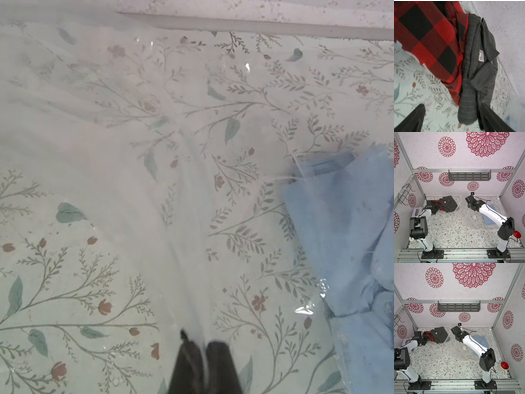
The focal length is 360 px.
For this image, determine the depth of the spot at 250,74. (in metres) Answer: 0.414 m.
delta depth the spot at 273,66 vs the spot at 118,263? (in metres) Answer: 0.093 m.
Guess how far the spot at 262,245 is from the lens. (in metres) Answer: 0.354 m.
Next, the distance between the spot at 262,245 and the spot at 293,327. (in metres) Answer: 0.074 m.
